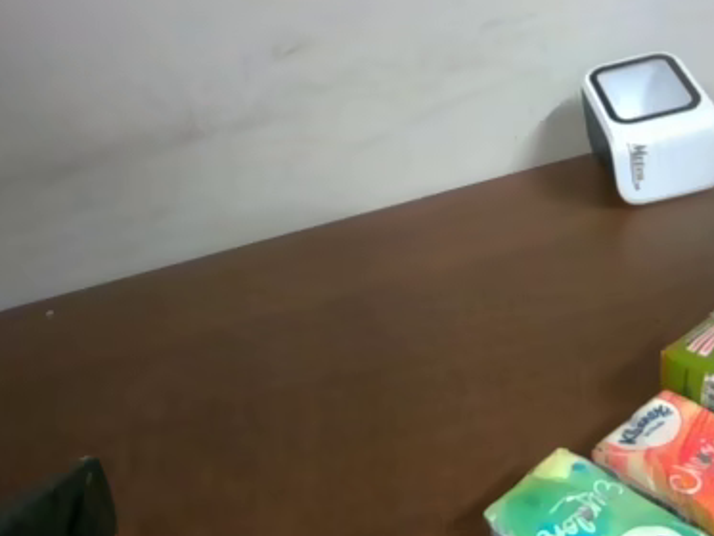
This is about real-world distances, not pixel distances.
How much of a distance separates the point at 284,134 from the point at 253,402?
0.289 m

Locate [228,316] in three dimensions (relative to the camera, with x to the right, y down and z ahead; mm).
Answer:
(-107, 42, 543)

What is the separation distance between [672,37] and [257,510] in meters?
0.542

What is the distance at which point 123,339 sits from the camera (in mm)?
562

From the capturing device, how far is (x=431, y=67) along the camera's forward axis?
22.84 inches

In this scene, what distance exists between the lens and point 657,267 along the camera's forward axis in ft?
1.367

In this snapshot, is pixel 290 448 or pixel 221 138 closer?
pixel 290 448

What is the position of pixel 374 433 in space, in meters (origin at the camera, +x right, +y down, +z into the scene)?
(0.011, 0.097, 0.365)

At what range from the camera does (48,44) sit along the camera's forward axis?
0.582 metres

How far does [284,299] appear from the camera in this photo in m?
0.538

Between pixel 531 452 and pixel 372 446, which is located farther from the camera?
pixel 372 446

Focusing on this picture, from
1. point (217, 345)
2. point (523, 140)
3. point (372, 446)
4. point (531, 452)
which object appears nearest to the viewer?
point (531, 452)

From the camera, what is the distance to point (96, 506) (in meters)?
0.096

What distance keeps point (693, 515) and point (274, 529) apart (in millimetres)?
202

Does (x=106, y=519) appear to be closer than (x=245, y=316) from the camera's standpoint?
Yes

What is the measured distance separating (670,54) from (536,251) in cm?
22.6

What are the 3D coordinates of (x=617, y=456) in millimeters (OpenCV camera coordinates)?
(115, 83, 263)

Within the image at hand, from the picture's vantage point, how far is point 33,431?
0.478 meters

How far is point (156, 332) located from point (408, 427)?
0.937 feet

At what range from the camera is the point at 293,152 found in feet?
2.042

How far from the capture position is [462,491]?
308 millimetres

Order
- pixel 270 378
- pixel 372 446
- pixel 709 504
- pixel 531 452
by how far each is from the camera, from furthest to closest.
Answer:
pixel 270 378 > pixel 372 446 > pixel 531 452 > pixel 709 504

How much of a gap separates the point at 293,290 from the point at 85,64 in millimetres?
282
